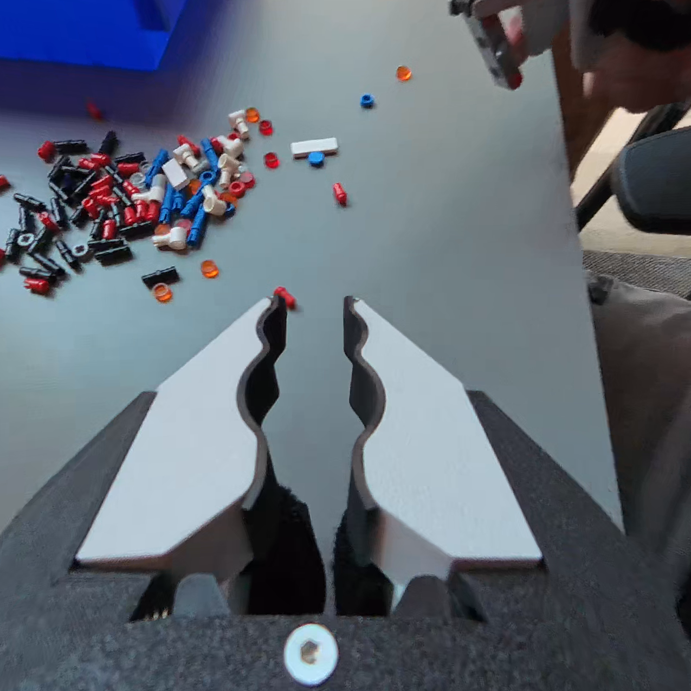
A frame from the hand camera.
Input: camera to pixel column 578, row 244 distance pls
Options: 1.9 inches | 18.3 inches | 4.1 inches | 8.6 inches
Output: 8.6 inches
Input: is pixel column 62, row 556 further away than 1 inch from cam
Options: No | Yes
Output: Yes
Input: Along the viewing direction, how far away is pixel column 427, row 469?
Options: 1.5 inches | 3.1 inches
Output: 3.1 inches
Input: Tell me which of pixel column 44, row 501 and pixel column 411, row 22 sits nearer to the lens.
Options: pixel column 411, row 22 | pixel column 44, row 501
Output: pixel column 44, row 501
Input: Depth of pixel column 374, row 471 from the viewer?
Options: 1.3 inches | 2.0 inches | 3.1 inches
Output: 3.1 inches
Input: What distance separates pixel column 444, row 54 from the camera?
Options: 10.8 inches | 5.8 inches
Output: 10.8 inches
